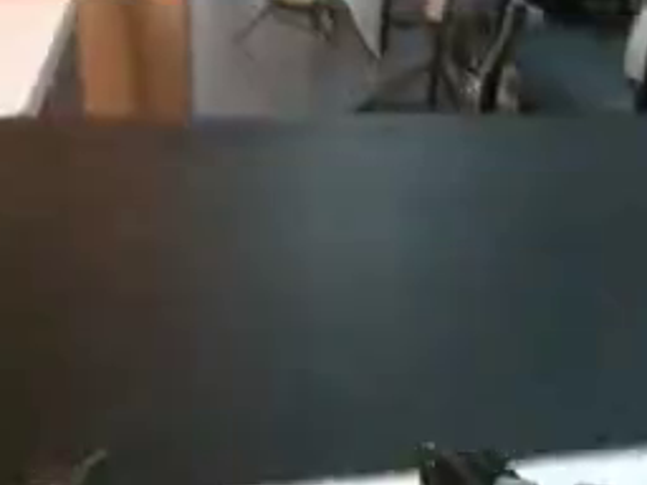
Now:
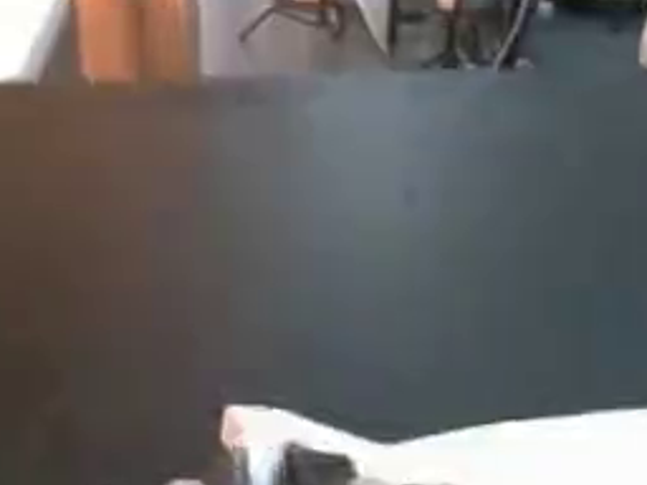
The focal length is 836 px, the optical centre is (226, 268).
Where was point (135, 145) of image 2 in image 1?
[132, 182]
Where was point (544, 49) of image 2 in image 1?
[531, 56]
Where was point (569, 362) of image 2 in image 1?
[487, 387]
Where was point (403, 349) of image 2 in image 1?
[352, 374]
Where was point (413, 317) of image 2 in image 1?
[363, 345]
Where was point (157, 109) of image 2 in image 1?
[152, 148]
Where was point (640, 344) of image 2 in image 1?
[547, 372]
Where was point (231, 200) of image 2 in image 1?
[215, 237]
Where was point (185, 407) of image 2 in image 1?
[172, 421]
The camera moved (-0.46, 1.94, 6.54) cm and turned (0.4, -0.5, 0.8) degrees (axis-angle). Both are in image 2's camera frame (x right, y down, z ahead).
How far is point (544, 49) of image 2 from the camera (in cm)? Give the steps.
In image 1: (531, 56)
Lens distortion: small
Without the rotation = (531, 56) rotated by (-0.4, 0.5, -0.8) degrees = (536, 57)
Parallax in x = 536 − 544 = -8 px, too small to triangulate
Depth ≈ 320.6 cm
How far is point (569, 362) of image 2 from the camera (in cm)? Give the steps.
In image 1: (487, 387)
Lens distortion: small
Without the rotation = (487, 387) rotated by (-0.4, 0.5, -0.8) degrees = (497, 390)
Parallax in x = 497 − 569 = -72 px
Pixels from centre = 497 − 226 = 271 px
Depth = (focal length × move right − pixels from centre × move ahead) ÷ parallax = (836 × (-0.46) − 271 × 6.54) ÷ (-72) = (-384.56 − 1772.34) ÷ (-72) = -2156.9 ÷ (-72) = 30.0 cm
